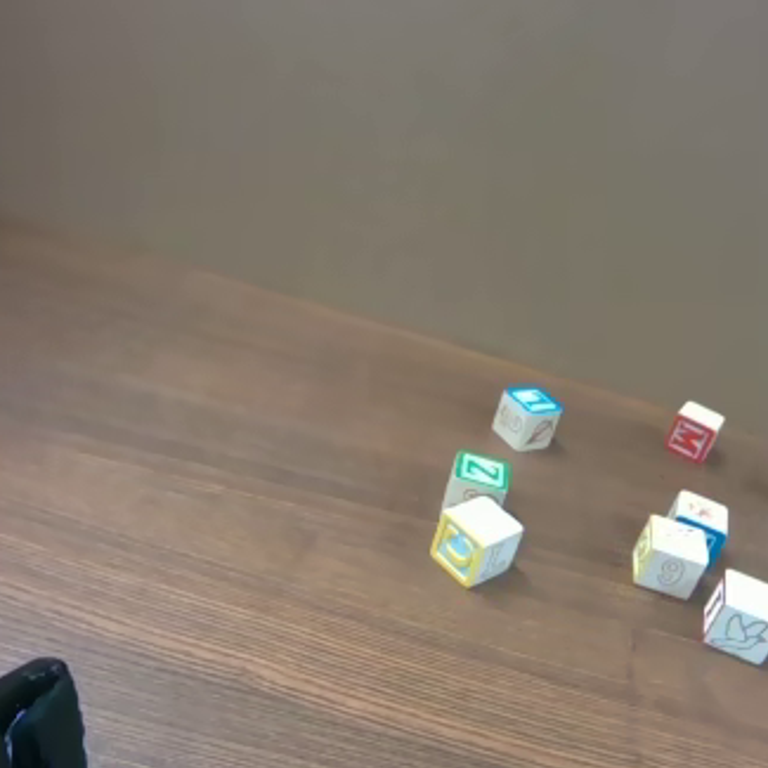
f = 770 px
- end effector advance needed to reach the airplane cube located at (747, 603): 23 cm
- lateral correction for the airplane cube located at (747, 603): Right
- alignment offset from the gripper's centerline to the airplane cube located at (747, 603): Right 14 cm, then down 17 cm
